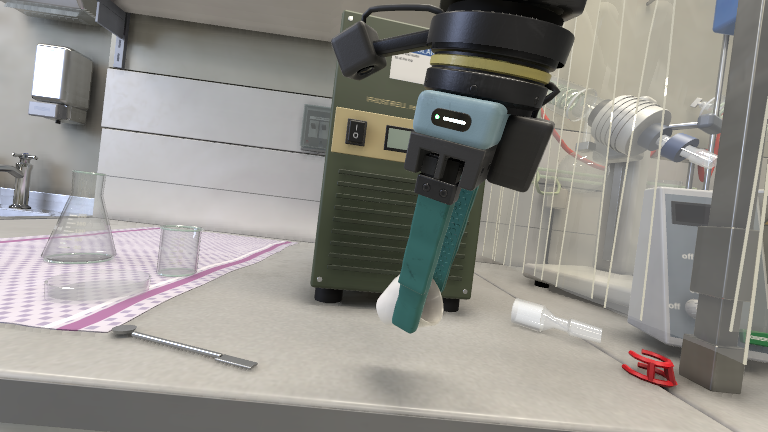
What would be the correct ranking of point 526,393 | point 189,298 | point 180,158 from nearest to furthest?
point 526,393 → point 189,298 → point 180,158

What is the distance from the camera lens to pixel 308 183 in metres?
0.99

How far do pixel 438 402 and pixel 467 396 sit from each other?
27mm

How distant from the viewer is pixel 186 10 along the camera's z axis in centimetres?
89.7

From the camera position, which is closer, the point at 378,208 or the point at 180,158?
the point at 378,208

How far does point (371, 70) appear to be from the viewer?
7.35 inches

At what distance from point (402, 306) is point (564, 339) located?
30.1 cm

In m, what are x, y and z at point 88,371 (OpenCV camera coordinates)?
(-0.204, 0.107, 0.200)

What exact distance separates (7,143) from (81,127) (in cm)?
26.0

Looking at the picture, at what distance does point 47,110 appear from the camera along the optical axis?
935 millimetres

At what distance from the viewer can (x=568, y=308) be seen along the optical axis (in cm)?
53.0

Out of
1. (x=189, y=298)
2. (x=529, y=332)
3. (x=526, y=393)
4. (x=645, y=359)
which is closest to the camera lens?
(x=526, y=393)

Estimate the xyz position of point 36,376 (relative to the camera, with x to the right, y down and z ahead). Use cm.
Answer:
(-23.1, 10.6, 19.2)

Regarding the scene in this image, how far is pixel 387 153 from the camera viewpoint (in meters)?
0.39

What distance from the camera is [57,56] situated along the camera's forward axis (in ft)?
3.08

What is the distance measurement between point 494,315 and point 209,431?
37.2 centimetres

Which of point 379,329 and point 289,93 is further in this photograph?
point 289,93

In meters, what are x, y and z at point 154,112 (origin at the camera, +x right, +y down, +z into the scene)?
(-0.764, -0.345, 0.964)

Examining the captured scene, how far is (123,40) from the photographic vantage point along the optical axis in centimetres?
94.8

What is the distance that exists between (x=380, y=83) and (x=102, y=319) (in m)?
0.40

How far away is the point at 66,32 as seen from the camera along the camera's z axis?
3.372 ft

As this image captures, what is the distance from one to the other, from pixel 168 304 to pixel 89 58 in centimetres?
122.5

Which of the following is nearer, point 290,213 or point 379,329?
point 379,329
